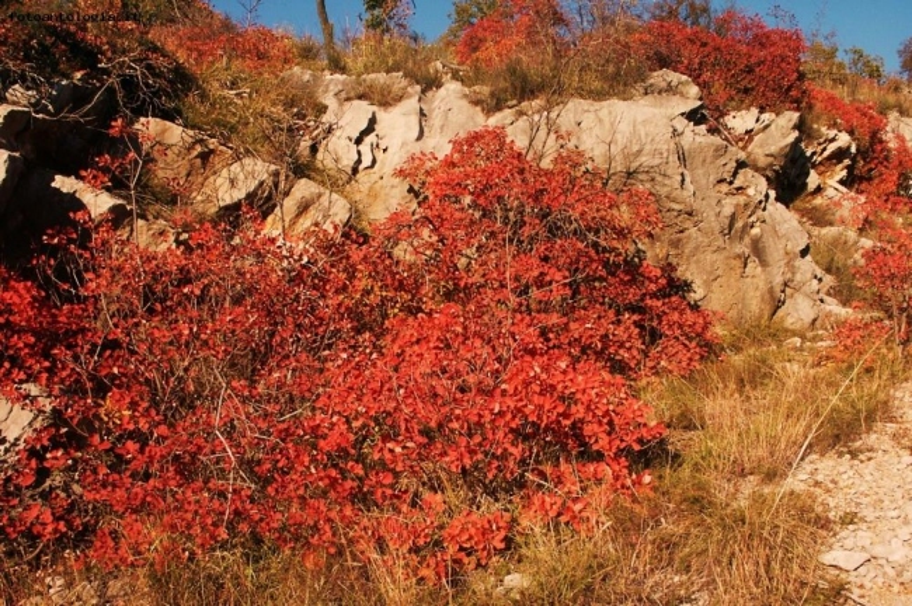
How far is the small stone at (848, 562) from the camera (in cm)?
365.8
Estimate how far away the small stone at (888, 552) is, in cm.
367.0
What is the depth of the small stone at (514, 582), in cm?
377.6
